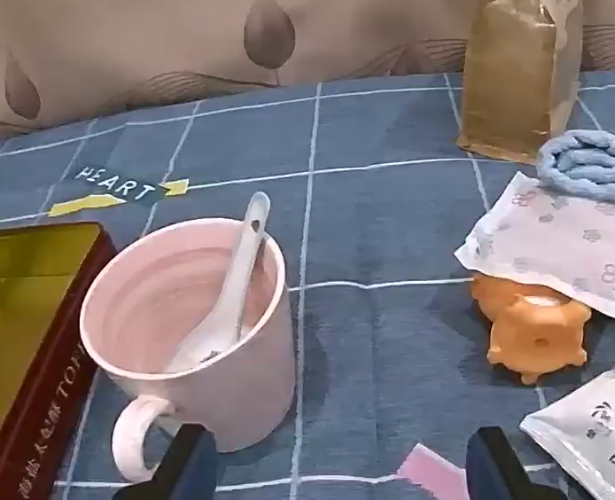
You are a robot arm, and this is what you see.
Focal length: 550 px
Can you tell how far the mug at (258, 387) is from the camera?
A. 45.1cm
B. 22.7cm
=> B
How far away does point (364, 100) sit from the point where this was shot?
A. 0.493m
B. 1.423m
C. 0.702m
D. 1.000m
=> A
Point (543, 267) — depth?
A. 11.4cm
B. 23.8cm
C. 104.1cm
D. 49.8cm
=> B
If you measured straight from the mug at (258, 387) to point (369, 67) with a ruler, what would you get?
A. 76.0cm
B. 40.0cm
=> B
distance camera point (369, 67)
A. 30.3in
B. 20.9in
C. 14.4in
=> B
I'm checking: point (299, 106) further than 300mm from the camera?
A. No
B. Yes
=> B
